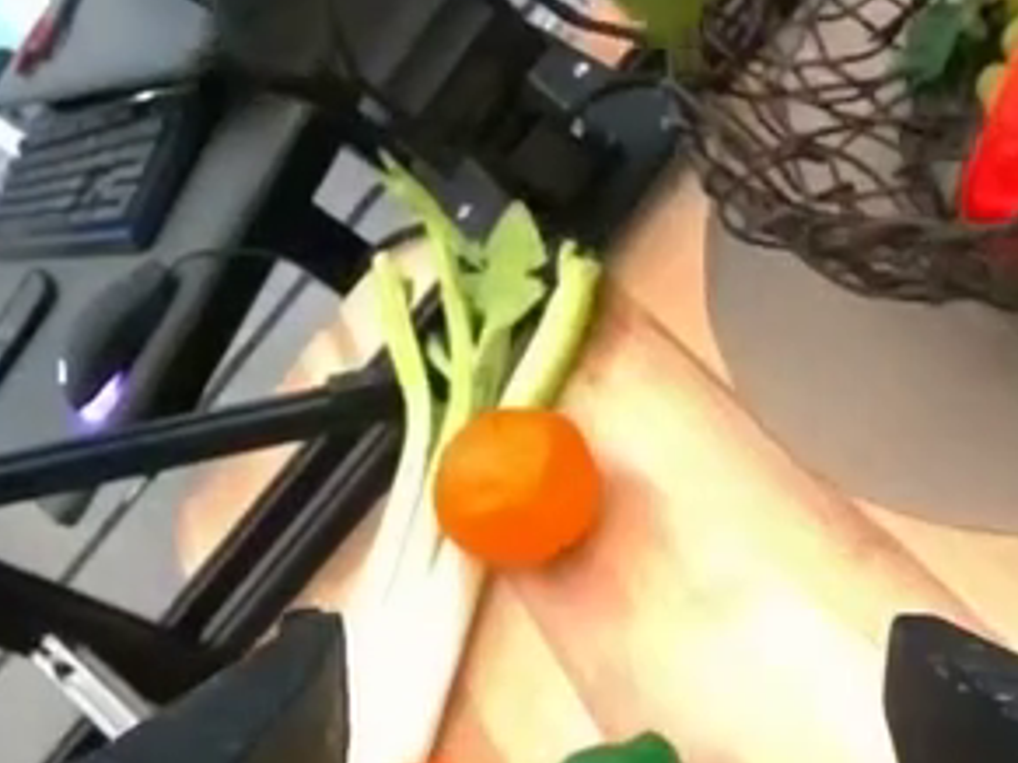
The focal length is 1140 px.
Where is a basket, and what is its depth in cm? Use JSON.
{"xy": [827, 152], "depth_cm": 49.8}
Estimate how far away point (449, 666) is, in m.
0.53
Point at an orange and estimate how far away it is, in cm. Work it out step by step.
Pixel: (515, 474)
Edge pixels: (435, 488), (599, 488)
Apparent span = 599 - 435 = 164 px
Real span ≈ 7.3 cm
Depth = focal length × real span / apparent span = 1140 × 7.3 / 164 = 50.7 cm
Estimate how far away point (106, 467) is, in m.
0.58
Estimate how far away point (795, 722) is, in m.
0.41
